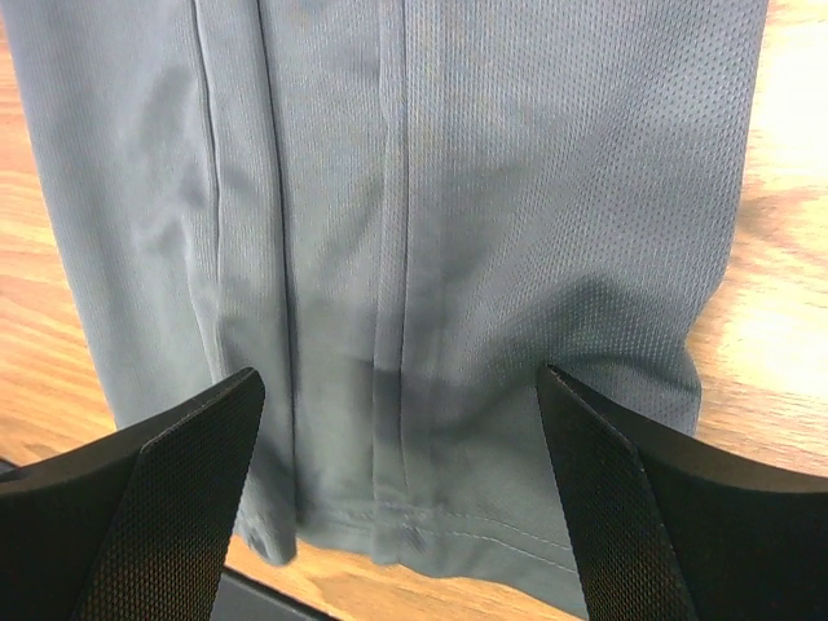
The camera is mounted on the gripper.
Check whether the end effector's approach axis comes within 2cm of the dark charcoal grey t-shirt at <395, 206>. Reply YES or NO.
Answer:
NO
